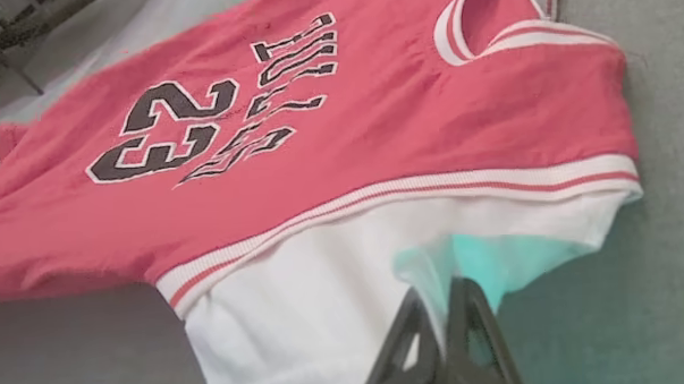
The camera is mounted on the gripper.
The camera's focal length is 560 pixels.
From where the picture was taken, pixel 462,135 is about 20.3cm away.
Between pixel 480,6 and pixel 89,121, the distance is 27.3cm.
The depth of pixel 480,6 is 28.8cm.
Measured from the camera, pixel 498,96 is 20.4cm away.
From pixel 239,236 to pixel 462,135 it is 8.9cm.
